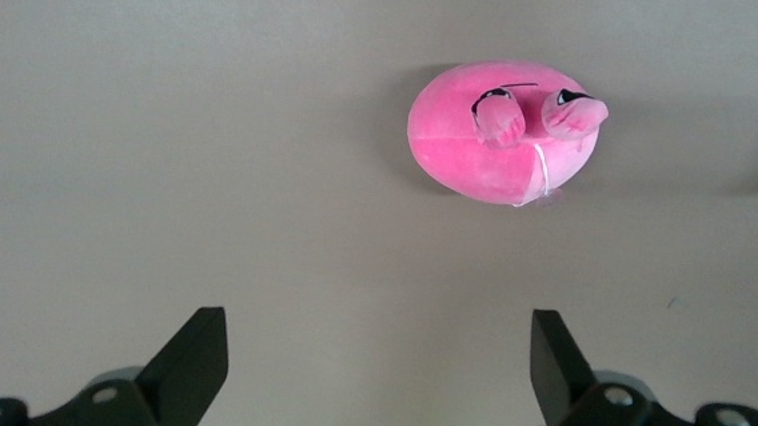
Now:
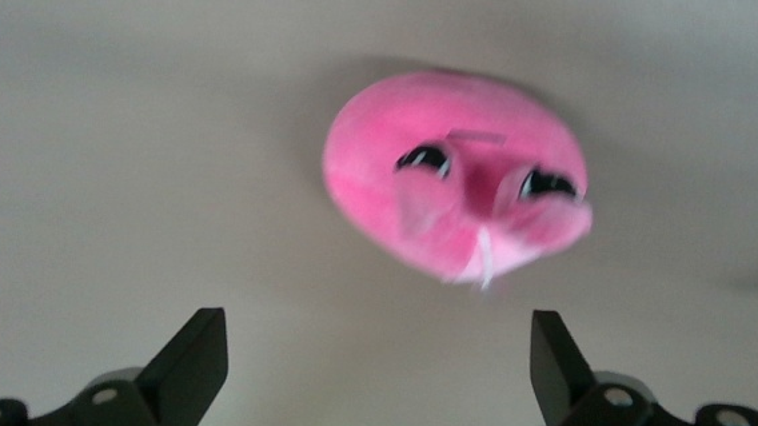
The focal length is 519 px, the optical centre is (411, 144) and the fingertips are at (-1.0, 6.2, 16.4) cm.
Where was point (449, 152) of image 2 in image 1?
[506, 90]
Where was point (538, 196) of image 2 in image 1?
[570, 101]
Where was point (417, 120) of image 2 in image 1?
[476, 84]
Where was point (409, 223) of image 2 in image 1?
[493, 132]
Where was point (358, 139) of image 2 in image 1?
[437, 107]
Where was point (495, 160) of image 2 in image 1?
[535, 94]
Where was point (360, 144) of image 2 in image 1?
[440, 110]
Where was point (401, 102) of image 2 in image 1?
[461, 77]
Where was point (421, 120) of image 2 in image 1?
[479, 84]
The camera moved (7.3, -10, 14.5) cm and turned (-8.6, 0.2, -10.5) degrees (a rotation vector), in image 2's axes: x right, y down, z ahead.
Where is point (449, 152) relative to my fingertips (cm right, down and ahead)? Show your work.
In image 1: (506, 90)
Lens distortion: small
With the camera's turn undone = (506, 90) rotated by (8.6, -0.2, 10.5) degrees = (522, 29)
Parallax in y = 29 − 152 = -123 px
Pixels from centre = 29 − 144 = -115 px
Depth = (focal length × move down − pixels from centre × move ahead) ÷ parallax = (519 × (-10) − (-115) × 14.5) ÷ (-123) = (-5190 − (-1667.5)) ÷ (-123) = -3522.5 ÷ (-123) = 28.6 cm
Right of the camera = (x − centre x) × depth ÷ focal length = (449 − 411) × 28.6 ÷ 519 = 2.1 cm
Down from the camera = (y − centre y) × depth ÷ focal length = (152 − 144) × 28.6 ÷ 519 = 0.4 cm
From the fingertips = (right, down, depth) − fingertips = (2.1, 0.4, 28.6) − (-1.0, 6.2, 16.4) = (3.1, -5.8, 12.2) cm
Between the fingers? no
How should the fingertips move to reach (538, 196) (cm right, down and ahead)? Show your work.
In image 1: (570, 101)
Lens distortion: small
With the camera's turn undone = (570, 101) rotated by (8.6, -0.2, 10.5) degrees = (584, 52)
Parallax in y = 52 − 196 = -144 px
Pixels from centre = 52 − 144 = -92 px
Depth = (focal length × move down − pixels from centre × move ahead) ÷ parallax = (519 × (-10) − (-92) × 14.5) ÷ (-144) = (-5190 − (-1334)) ÷ (-144) = -3856 ÷ (-144) = 26.8 cm
Right of the camera = (x − centre x) × depth ÷ focal length = (538 − 411) × 26.8 ÷ 519 = 6.6 cm
Down from the camera = (y − centre y) × depth ÷ focal length = (196 − 144) × 26.8 ÷ 519 = 2.7 cm
From the fingertips = (right, down, depth) − fingertips = (6.6, 2.7, 26.8) − (-1.0, 6.2, 16.4) = (7.6, -3.5, 10.4) cm
Between the fingers? no
